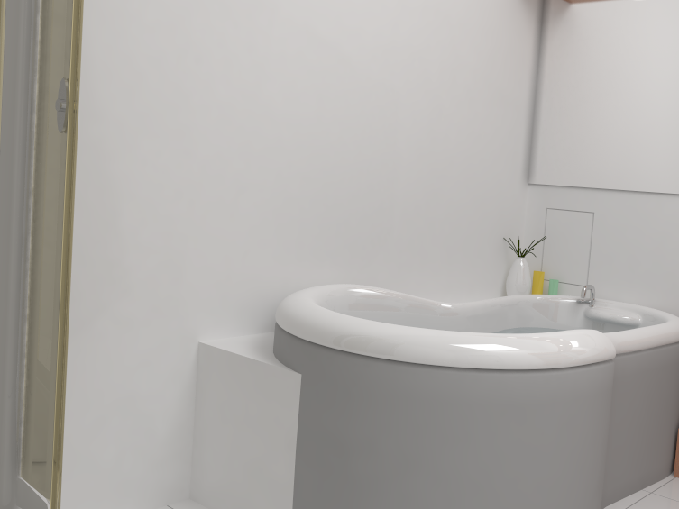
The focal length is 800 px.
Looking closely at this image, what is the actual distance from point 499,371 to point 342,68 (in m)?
1.28

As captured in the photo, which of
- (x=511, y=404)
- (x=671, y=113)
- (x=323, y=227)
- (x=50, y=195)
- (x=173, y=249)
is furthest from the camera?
(x=671, y=113)

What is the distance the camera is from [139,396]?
91.1 inches

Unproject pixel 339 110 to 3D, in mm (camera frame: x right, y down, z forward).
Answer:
(0, -498, 2752)

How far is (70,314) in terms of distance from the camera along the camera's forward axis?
2.13m

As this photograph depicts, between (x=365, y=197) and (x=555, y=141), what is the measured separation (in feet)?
3.85

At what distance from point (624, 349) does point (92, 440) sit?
1.64 m

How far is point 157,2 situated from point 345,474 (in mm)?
1357

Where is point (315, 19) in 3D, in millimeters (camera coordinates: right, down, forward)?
(-80, -775, 2619)

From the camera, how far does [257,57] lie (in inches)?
97.1

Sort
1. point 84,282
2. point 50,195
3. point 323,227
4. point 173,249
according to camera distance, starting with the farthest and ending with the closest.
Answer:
point 323,227
point 173,249
point 84,282
point 50,195

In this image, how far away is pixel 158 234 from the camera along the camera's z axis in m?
2.29

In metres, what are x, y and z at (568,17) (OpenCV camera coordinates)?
(1.03, -1.07, 3.54)

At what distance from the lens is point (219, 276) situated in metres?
2.47

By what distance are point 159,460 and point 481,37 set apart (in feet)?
6.88

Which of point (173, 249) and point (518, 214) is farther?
point (518, 214)

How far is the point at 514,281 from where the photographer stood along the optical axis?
3.56 m

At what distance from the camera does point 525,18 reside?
3.53 metres

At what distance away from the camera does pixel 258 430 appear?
7.41 ft

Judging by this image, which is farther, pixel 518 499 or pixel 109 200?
pixel 109 200

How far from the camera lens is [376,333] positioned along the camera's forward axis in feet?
6.52

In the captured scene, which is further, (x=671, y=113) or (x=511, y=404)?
(x=671, y=113)

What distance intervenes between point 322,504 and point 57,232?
0.97 m
